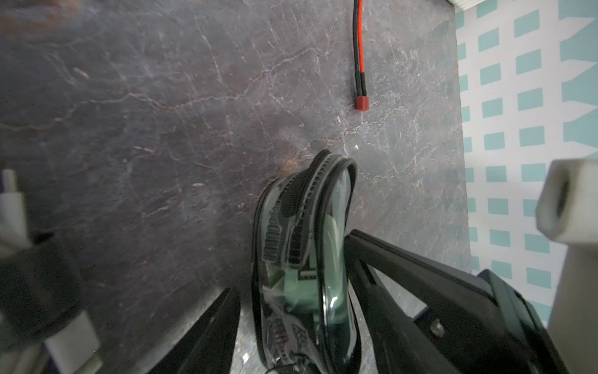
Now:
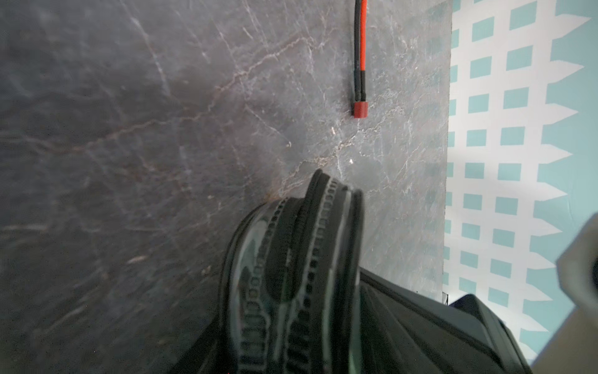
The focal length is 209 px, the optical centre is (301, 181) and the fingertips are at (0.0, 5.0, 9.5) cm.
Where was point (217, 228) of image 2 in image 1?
[248, 176]
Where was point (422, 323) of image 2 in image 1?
[412, 265]
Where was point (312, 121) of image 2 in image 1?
[320, 109]
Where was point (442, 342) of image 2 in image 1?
[434, 279]
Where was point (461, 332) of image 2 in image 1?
[457, 279]
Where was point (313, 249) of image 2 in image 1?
[310, 187]
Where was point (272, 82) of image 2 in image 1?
[288, 78]
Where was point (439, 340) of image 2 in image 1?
[431, 277]
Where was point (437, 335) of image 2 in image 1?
[430, 274]
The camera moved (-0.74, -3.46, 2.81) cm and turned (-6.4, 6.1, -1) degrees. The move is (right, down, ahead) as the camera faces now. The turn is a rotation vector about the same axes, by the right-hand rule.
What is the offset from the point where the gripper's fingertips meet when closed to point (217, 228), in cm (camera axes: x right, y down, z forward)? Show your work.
Match in image 1: (248, 176)
Lens distortion: small
Without the rotation = (248, 176) rotated by (6.4, -6.1, 1) degrees = (223, 151)
Disparity in y = 151 - 228 = -77 px
Pixels from centre = 151 - 181 = -30 px
Depth = (focal length * move down - pixels from centre * move ahead) / disparity = (209 * (-3.46) - (-30) * 2.81) / (-77) = (-723.14 - (-84.3)) / (-77) = -638.84 / (-77) = 8.3 cm
Right of the camera ~ -3.3 cm
Down from the camera ~ 1.7 cm
Offset = (right, down, depth) - fingertips = (-3.3, 1.7, 8.3) - (0.0, 5.0, 9.5) = (-3.3, -3.3, -1.2) cm
Between the fingers? no
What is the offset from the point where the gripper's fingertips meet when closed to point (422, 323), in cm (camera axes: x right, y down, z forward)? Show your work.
Match in image 1: (412, 265)
Lens distortion: small
Without the rotation = (412, 265) rotated by (6.4, -6.1, 1) degrees = (380, 237)
Disparity in y = 237 - 323 = -86 px
Pixels from centre = 237 - 181 = 56 px
Depth = (focal length * move down - pixels from centre * move ahead) / disparity = (209 * (-3.46) - 56 * 2.81) / (-86) = (-723.14 - 157.36) / (-86) = -880.5 / (-86) = 10.2 cm
Right of the camera ~ 5.9 cm
Down from the camera ~ 6.5 cm
Offset = (right, down, depth) - fingertips = (5.9, 6.5, 10.2) - (0.0, 5.0, 9.5) = (5.9, 1.5, 0.7) cm
Between the fingers? no
